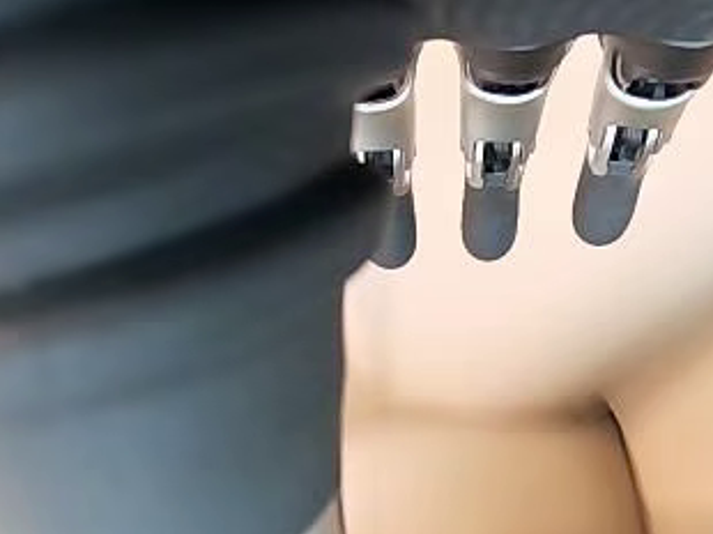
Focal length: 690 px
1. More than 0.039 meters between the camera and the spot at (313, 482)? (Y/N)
Y
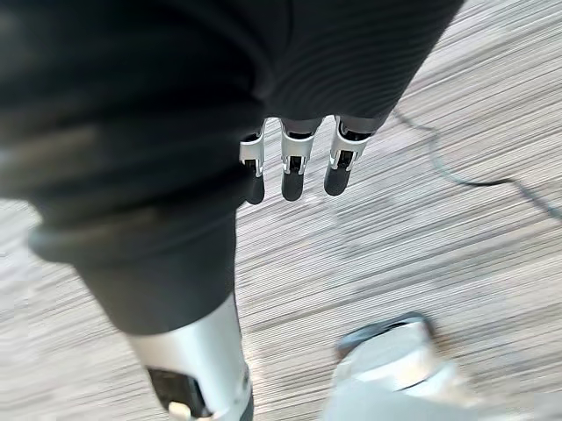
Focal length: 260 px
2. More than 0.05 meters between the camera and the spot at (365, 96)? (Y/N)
Y
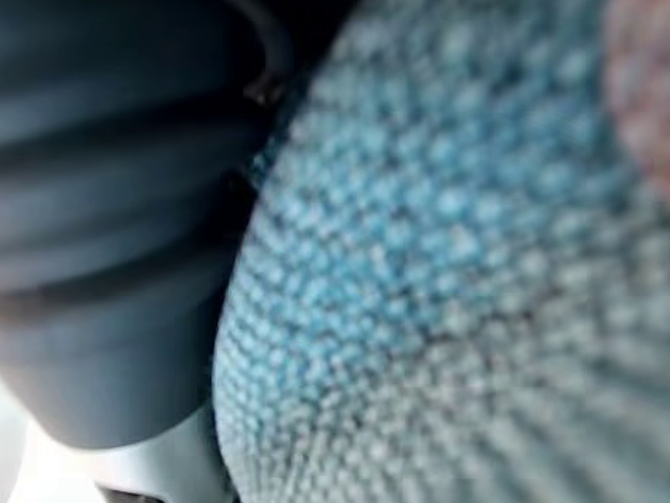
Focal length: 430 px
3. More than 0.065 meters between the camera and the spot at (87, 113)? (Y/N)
N
